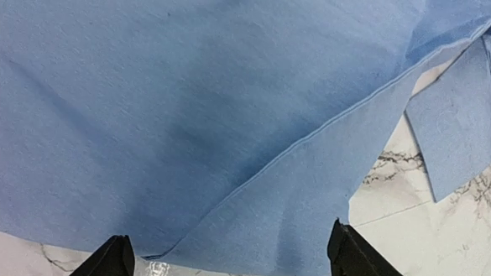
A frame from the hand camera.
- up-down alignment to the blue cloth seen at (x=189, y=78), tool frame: up by 19 mm
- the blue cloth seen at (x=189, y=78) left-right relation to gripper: left
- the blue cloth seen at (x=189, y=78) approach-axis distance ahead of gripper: 120 mm
